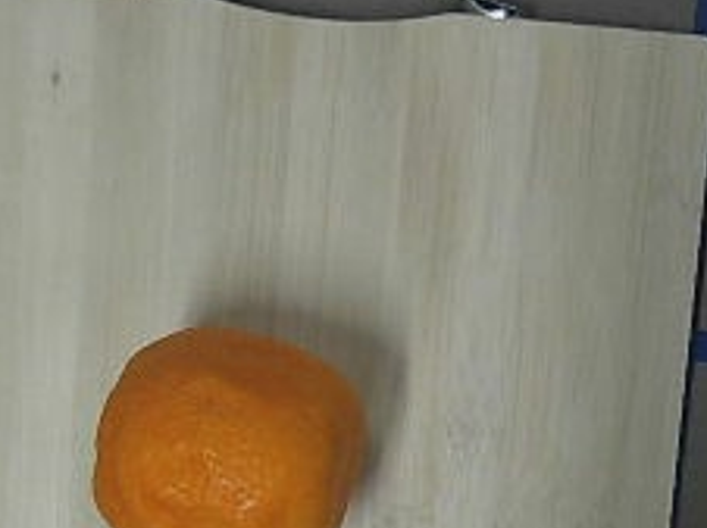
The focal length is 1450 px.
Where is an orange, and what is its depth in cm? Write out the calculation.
Location: (233, 438)
Edge pixels: (100, 417), (346, 499)
Size in the image = sqrt((346 - 100)**2 + (499 - 417)**2) = 259 px
Real size ~ 7.1 cm
Distance from the camera = focal length * real size / size in the image = 1450 * 7.1 / 259 = 39.7 cm
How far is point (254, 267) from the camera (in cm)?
44.7
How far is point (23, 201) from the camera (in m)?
0.446
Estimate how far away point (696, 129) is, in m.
0.440
